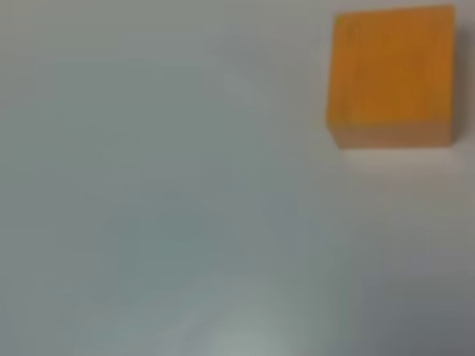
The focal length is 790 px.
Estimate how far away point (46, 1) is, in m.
0.367
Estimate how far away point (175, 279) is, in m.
0.328
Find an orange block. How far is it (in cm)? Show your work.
Pixel: (391, 85)
Edges: (391, 11), (391, 147)
Apparent size = 147 − 11 = 136 px
Physical size ≈ 4.9 cm
Depth = focal length × physical size ÷ apparent size = 790 × 4.9 ÷ 136 = 28.5 cm
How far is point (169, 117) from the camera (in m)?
0.338
